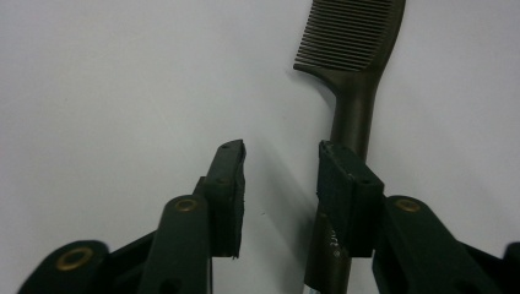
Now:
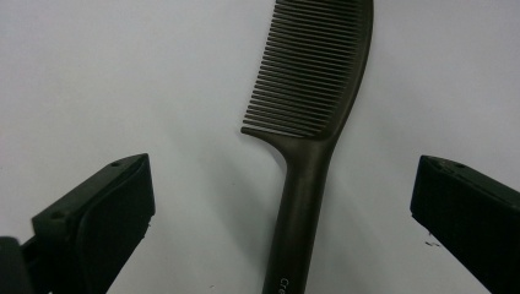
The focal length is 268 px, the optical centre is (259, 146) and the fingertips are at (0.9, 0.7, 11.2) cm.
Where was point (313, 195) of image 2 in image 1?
[364, 118]
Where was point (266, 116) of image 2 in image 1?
[316, 55]
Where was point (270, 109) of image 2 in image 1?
[319, 49]
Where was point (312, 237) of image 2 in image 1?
[365, 152]
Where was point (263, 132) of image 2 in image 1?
[313, 68]
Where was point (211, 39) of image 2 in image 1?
out of view
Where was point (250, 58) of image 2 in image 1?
[302, 6]
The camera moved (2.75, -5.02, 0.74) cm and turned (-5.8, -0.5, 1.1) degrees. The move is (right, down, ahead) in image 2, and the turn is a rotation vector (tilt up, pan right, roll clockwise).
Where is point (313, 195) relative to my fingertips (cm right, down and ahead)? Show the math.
Same point in image 1: (364, 118)
Lens distortion: small
With the camera's turn undone = (364, 118) rotated by (5.8, 0.5, -1.1) degrees = (368, 88)
Shift in y = 88 − 195 = -107 px
Pixels from centre = 88 − 146 = -58 px
Depth = (focal length × move down − pixels from centre × move ahead) ÷ shift = (268 × (-5.02) − (-58) × 0.74) ÷ (-107) = (-1345.36 − (-42.92)) ÷ (-107) = -1302.44 ÷ (-107) = 12.2 cm
Right of the camera = (x − centre x) × depth ÷ focal length = (313 − 259) × 12.2 ÷ 268 = 2.5 cm
Down from the camera = (y − centre y) × depth ÷ focal length = (195 − 146) × 12.2 ÷ 268 = 2.2 cm
Offset = (right, down, depth) − fingertips = (2.5, 2.2, 12.2) − (0.9, 0.7, 11.2) = (1.6, 1.5, 1.0) cm
If I closed now, would that point be between the fingertips? maybe
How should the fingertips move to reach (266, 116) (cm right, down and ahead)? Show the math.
Same point in image 1: (316, 55)
Lens distortion: small
With the camera's turn undone = (316, 55) rotated by (5.8, 0.5, -1.1) degrees = (319, 22)
Shift in y = 22 − 116 = -94 px
Pixels from centre = 22 − 146 = -124 px
Depth = (focal length × move down − pixels from centre × move ahead) ÷ shift = (268 × (-5.02) − (-124) × 0.74) ÷ (-94) = (-1345.36 − (-91.76)) ÷ (-94) = -1253.6 ÷ (-94) = 13.3 cm
Right of the camera = (x − centre x) × depth ÷ focal length = (266 − 259) × 13.3 ÷ 268 = 0.3 cm
Down from the camera = (y − centre y) × depth ÷ focal length = (116 − 146) × 13.3 ÷ 268 = -1.5 cm
Offset = (right, down, depth) − fingertips = (0.3, -1.5, 13.3) − (0.9, 0.7, 11.2) = (-0.6, -2.2, 2.1) cm
If I closed now, would that point be between the fingertips? no
